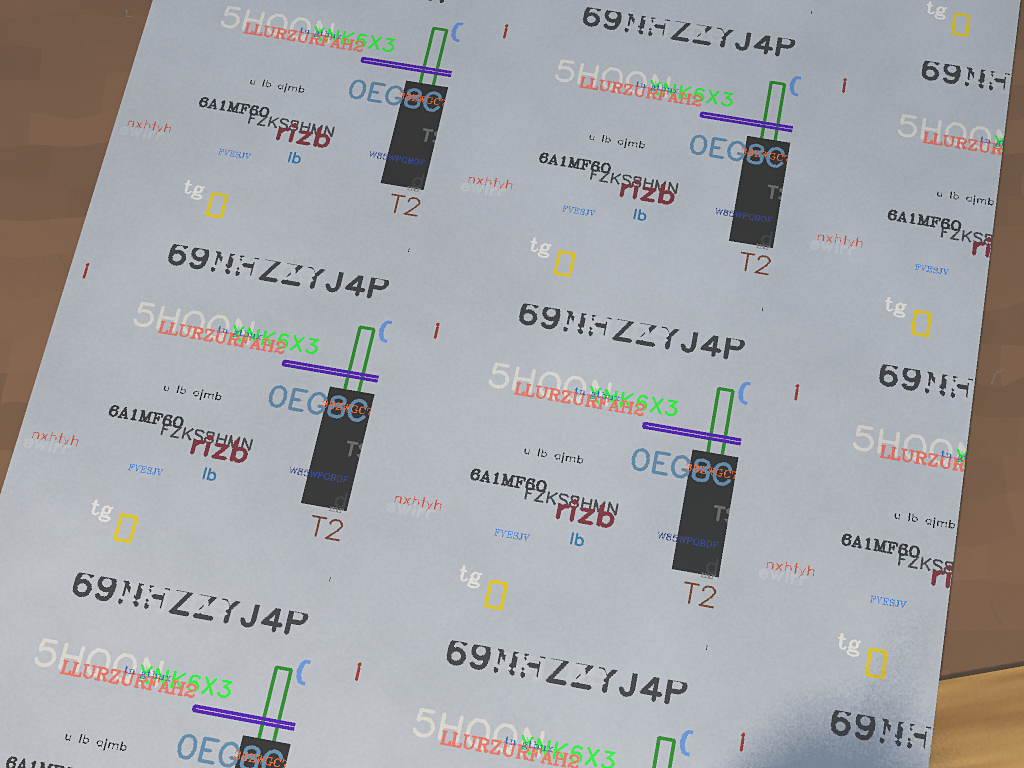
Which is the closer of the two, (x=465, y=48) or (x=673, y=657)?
(x=673, y=657)

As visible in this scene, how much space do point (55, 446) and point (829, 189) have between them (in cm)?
19.0

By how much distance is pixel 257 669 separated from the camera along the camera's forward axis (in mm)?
506

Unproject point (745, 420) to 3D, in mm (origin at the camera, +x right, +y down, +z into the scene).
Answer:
(53, 8, 531)

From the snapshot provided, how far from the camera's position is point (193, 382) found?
53.6cm

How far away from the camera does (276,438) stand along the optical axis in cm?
53.0

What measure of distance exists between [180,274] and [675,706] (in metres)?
0.153

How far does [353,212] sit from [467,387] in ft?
0.174

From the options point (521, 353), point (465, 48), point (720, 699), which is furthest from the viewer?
point (465, 48)

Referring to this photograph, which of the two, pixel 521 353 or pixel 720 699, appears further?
pixel 521 353

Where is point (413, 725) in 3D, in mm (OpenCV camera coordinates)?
(-21, 73, 501)

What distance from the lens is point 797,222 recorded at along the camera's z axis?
0.553 m

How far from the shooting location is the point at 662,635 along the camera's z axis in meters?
0.509

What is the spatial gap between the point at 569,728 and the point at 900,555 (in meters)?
0.083

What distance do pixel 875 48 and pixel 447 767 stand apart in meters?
0.207

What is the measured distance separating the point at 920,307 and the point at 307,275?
142 mm

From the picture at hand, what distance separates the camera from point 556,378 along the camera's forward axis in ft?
1.758

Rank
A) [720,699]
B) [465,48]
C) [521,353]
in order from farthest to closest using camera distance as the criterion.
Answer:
[465,48] > [521,353] > [720,699]

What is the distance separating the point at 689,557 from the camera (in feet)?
1.697

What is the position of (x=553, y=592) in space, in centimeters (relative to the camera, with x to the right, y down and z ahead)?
(0.9, 4.5, 51.4)

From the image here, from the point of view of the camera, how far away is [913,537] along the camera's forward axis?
0.519 m

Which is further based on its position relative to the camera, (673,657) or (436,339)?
(436,339)

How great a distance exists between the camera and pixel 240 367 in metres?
0.537
